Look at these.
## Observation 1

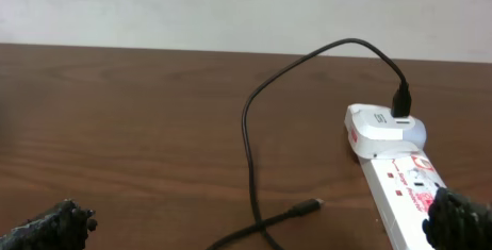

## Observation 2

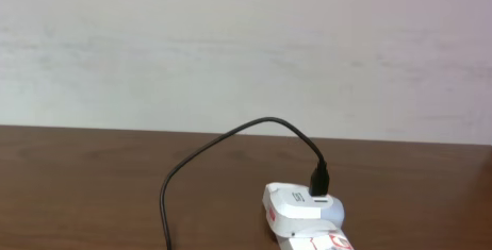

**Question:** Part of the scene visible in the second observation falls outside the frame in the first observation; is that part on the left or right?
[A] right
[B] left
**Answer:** A

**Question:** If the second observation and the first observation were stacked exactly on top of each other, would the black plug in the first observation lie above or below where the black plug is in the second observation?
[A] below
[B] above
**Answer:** B

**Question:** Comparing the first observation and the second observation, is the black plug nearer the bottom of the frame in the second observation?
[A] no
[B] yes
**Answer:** B

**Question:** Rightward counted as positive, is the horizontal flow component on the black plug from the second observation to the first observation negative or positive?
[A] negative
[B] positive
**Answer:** B

